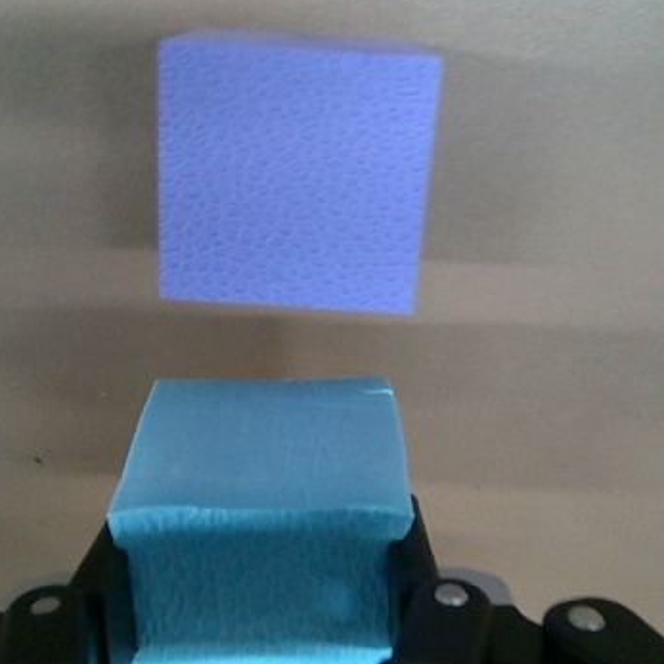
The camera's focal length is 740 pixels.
Input: The purple block located at <301, 171>: how wide? Roughly is fine. Tell me briefly.
Output: Close to 60mm.
Input: How far away does the blue block located at <261, 532> sit from the point where this was shot? Roughly is fine. Tell me briefly.
Output: Depth: 135mm.
Input: How far is the purple block located at <301, 171> from where the picture was taken? Roughly is fine. Tell me briefly.
Output: About 161mm.
Input: how far is the blue block located at <261, 532> from the purple block located at <301, 171> in real life
Roughly is fine. Tell me briefly.
Output: The distance is about 74mm.
